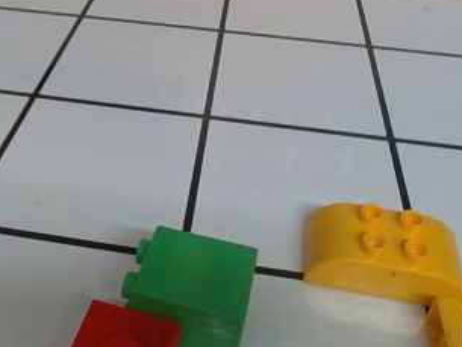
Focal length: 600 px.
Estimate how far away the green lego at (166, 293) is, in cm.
20.8
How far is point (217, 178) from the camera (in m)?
0.291
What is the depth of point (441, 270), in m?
0.227
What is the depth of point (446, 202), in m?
0.282
